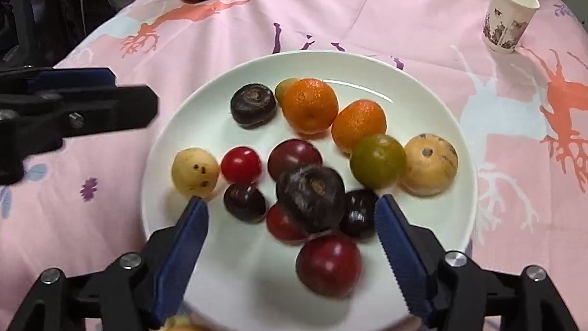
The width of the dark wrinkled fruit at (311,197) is 4 centimetres.
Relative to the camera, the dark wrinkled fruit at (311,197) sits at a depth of 17 centimetres.
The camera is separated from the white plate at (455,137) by 21 centimetres.
